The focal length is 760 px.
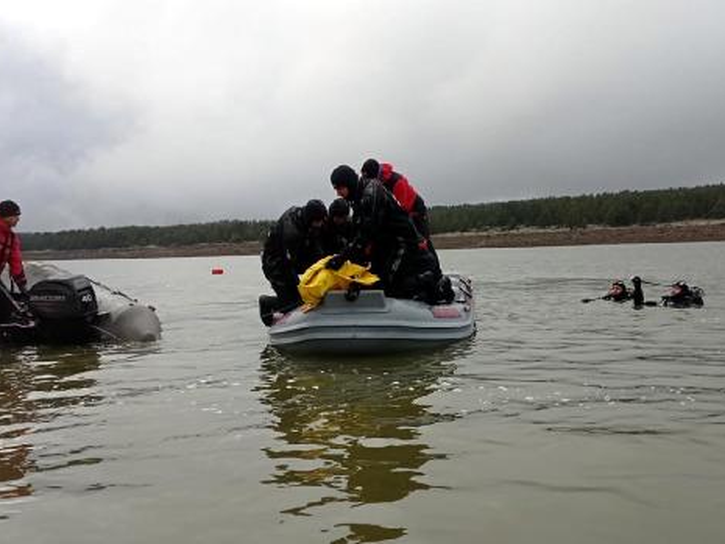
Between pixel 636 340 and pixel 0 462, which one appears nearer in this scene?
pixel 0 462

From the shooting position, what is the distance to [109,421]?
241 inches

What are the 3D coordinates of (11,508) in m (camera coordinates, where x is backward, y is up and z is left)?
(-4.01, -1.27, 1.87)

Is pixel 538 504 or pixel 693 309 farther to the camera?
pixel 693 309

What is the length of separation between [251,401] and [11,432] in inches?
78.5

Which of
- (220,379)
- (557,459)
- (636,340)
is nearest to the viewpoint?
(557,459)

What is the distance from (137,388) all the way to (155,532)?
164 inches

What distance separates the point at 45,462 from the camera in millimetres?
4906

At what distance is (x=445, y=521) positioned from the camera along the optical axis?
3.68 metres

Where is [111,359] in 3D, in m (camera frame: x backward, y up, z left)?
(-9.94, -1.15, 3.32)

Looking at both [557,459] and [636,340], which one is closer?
[557,459]

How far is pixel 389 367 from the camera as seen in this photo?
8.54m

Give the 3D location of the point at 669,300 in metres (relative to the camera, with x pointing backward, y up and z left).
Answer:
(-14.62, -0.54, -5.91)

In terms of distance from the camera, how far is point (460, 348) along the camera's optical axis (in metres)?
9.94

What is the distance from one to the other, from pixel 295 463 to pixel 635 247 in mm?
67109

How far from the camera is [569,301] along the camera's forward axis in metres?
17.0

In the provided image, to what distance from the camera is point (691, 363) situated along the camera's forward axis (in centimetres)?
806

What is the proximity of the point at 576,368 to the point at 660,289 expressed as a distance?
13.5m

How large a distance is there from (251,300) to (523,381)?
15.8 metres

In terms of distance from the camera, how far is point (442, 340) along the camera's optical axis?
32.3ft

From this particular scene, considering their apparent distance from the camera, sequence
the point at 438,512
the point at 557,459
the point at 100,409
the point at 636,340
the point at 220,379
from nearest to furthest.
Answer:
the point at 438,512 < the point at 557,459 < the point at 100,409 < the point at 220,379 < the point at 636,340

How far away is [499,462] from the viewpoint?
181 inches

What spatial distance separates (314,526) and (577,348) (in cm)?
661
